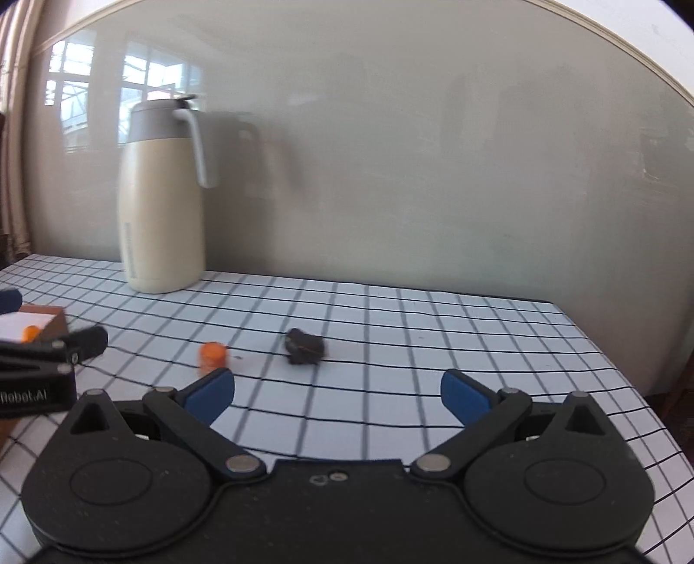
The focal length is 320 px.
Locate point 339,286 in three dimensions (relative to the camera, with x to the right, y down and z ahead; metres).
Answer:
(-0.003, -0.014, 0.488)

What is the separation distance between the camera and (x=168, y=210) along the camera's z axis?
0.379 m

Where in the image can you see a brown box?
(41, 323)

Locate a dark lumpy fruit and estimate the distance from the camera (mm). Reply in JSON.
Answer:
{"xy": [305, 346], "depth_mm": 291}

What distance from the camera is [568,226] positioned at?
18.36 inches

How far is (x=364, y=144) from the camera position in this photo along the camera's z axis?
452 millimetres

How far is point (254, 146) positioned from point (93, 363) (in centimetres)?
38.7

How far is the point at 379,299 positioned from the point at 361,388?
0.630ft

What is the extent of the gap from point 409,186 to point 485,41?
0.958 ft

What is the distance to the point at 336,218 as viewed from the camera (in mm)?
500

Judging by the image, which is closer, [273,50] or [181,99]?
[181,99]

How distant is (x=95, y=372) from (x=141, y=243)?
0.646 ft

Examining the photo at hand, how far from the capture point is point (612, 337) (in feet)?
1.763

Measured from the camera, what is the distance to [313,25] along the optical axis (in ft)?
1.233

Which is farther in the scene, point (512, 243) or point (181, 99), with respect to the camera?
point (512, 243)

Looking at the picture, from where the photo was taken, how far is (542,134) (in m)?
0.413

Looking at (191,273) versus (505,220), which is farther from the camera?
(505,220)

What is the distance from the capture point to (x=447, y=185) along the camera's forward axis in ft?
1.528

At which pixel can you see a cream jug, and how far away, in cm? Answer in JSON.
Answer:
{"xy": [162, 195], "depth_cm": 36.8}

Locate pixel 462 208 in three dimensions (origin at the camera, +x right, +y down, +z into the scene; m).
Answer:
(0.191, -0.138, 0.477)
